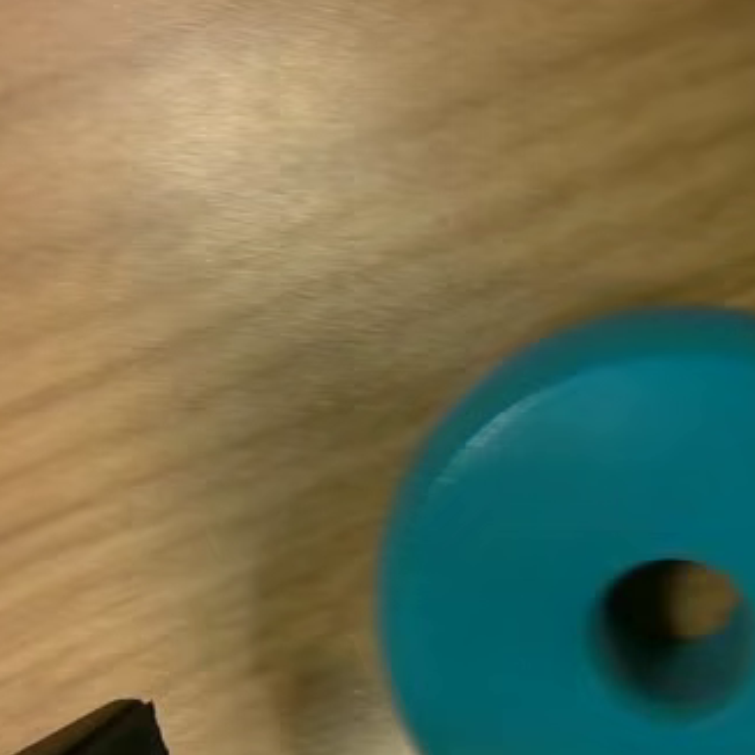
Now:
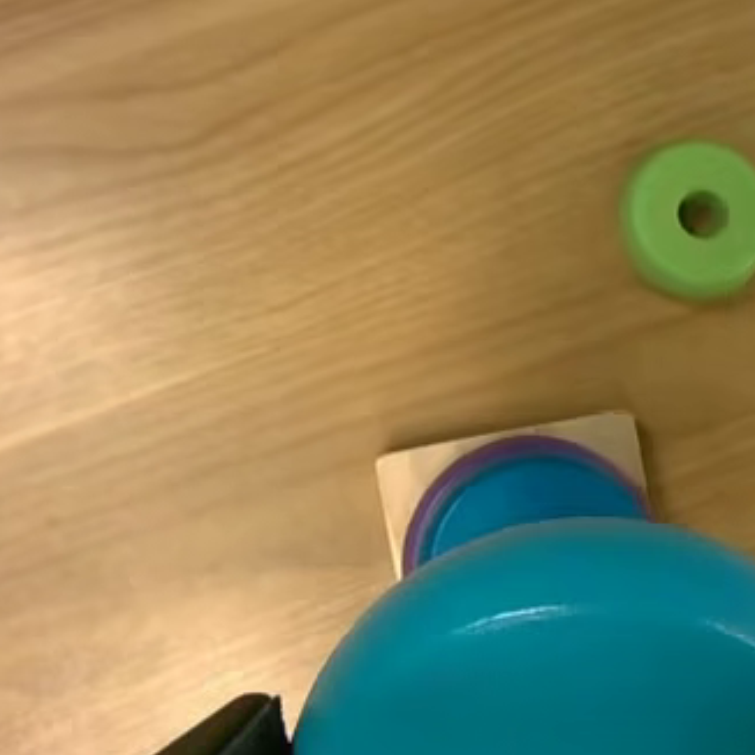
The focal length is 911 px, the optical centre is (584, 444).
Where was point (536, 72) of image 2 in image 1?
out of view
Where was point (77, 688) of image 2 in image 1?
out of view
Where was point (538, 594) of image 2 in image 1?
moved
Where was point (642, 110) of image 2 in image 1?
out of view
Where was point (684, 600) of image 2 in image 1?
moved
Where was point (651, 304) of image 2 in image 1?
out of view
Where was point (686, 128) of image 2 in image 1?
out of view
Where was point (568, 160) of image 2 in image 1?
out of view
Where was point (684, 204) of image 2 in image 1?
out of view
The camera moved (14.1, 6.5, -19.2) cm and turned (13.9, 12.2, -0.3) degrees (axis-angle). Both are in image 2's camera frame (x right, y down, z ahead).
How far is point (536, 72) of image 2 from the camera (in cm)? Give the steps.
Same point in image 1: out of view, so can't triangulate
Depth by eye ≈ 31.6 cm
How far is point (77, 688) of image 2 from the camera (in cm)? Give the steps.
Same point in image 1: out of view, so can't triangulate
Depth by eye ≈ 28.5 cm
